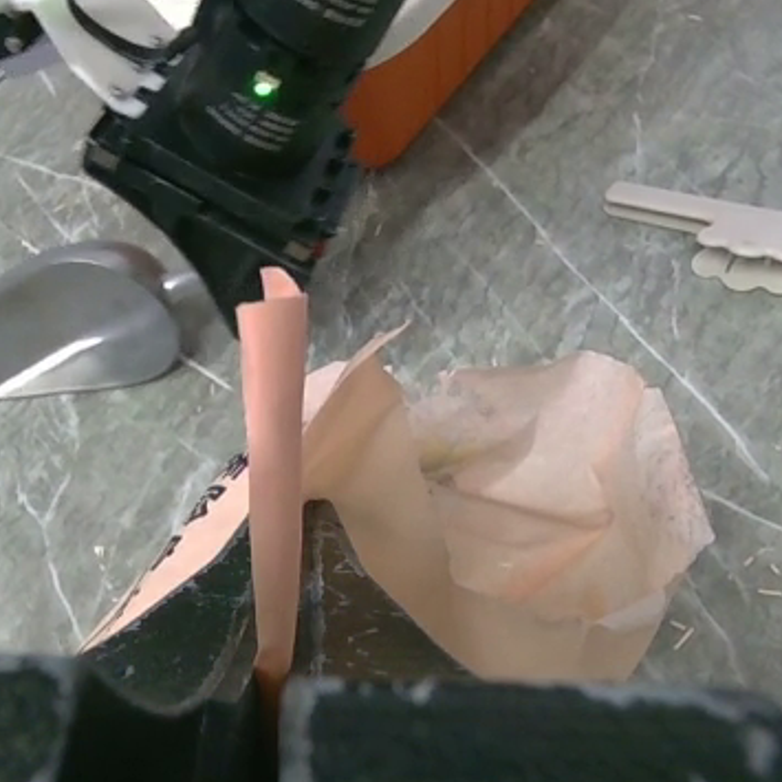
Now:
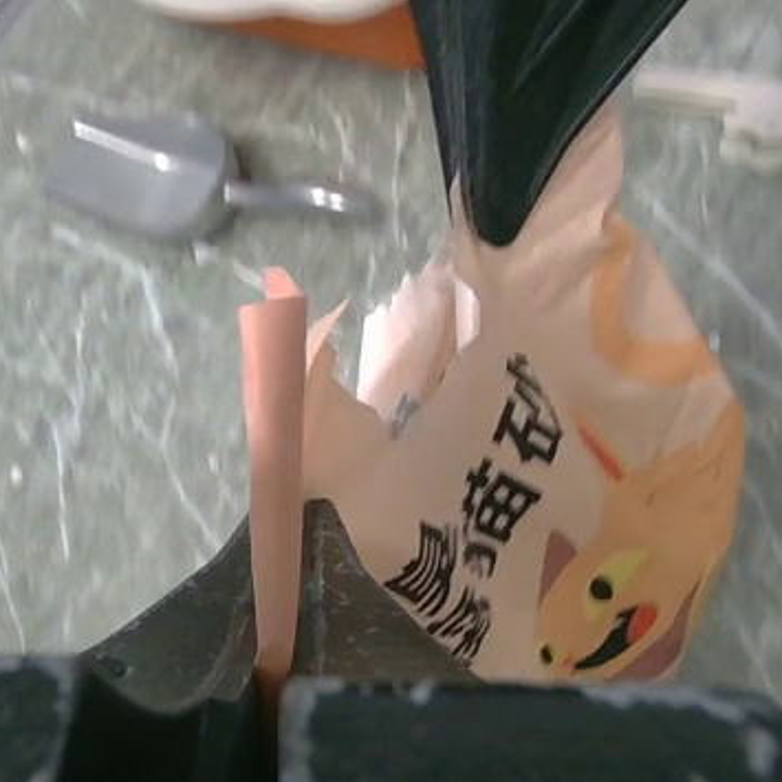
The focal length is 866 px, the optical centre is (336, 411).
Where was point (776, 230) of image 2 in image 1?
[751, 351]
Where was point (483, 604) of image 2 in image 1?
hidden
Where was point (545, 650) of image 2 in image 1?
hidden
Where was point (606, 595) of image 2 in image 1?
hidden
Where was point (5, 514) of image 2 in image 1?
out of view
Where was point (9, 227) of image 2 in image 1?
out of view
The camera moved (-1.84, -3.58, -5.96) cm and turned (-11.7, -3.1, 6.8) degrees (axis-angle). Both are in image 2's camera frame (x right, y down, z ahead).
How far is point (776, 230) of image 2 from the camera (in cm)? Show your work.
Same point in image 1: (751, 351)
Lens distortion: small
Without the rotation = (751, 351) rotated by (11.7, 3.1, -6.8) degrees = (808, 108)
Shift in y = 108 − 230 = -122 px
Pixels from centre = 108 − 411 = -303 px
Depth = (focal length × move down − pixels from centre × move ahead) ÷ shift = (866 × (-3.58) − (-303) × (-5.96)) ÷ (-122) = (-3100.28 − 1805.88) ÷ (-122) = -4906.16 ÷ (-122) = 40.2 cm
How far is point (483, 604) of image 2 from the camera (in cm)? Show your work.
Same point in image 1: hidden, so can't triangulate
Depth ≈ 20.3 cm
